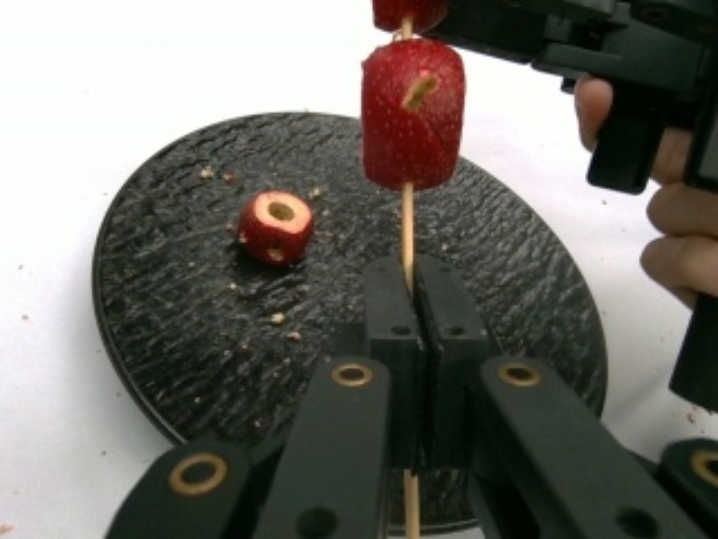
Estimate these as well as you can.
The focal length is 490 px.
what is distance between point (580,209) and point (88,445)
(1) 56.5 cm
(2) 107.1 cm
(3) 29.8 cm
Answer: 3
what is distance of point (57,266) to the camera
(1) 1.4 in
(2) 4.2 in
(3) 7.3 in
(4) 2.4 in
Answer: 3
